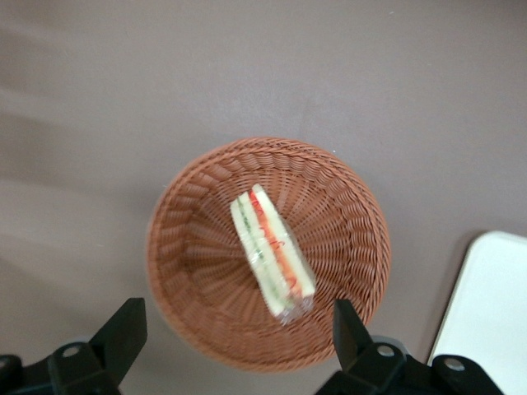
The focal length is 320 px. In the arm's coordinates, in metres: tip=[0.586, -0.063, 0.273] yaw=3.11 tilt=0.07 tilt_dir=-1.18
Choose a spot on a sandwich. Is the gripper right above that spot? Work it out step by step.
Sandwich: at (272, 251)
Where the gripper would land: (258, 231)
Gap right in the picture ≈ 0.015 m
Gap up in the picture ≈ -0.018 m
Picture right, in the arm's axes = (cos(yaw), sin(yaw)) = (cos(3.11), sin(3.11)) = (-1.000, 0.032)
Picture up, in the arm's axes = (-sin(yaw), cos(yaw)) = (-0.032, -1.000)
Move = gap right × picture right + gap up × picture up = 0.015 × (-1.000, 0.032) + (-0.018) × (-0.032, -1.000) = (-0.014, 0.018) m
New position = tip + move = (0.586, -0.063) + (-0.014, 0.018) = (0.572, -0.045) m
Length of the move = √((-0.014)² + 0.018²) = 0.023 m
Lined up (within 0.02 m)? 0.023 ≥ 0.02, so no
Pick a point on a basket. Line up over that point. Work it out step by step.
Basket: at (346, 211)
Where the gripper would land: (258, 231)
Gap right in the picture ≈ 0.109 m
Gap up in the picture ≈ 0.014 m
Picture right, in the arm's axes = (cos(yaw), sin(yaw)) = (cos(3.11), sin(3.11)) = (-1.000, 0.032)
Picture up, in the arm's axes = (-sin(yaw), cos(yaw)) = (-0.032, -1.000)
Move = gap right × picture right + gap up × picture up = 0.109 × (-1.000, 0.032) + 0.014 × (-0.032, -1.000) = (-0.109, -0.011) m
New position = tip + move = (0.586, -0.063) + (-0.109, -0.011) = (0.477, -0.074) m
Length of the move = √((-0.109)² + (-0.011)²) = 0.110 m
Lined up already (within 0.02 m)? 0.110 ≥ 0.02, so no
